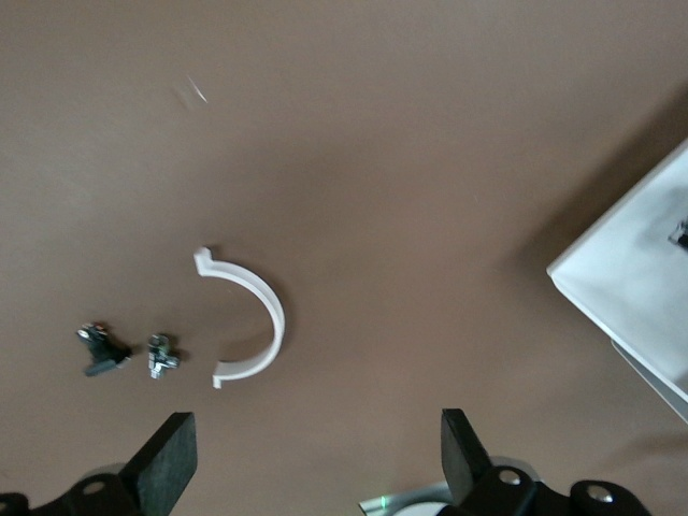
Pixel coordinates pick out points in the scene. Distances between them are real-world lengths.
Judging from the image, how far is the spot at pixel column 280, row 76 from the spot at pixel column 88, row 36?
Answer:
approximately 18.3 cm
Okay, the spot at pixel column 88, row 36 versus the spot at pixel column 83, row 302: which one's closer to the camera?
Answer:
the spot at pixel column 88, row 36
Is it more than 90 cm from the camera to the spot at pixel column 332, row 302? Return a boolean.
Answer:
false
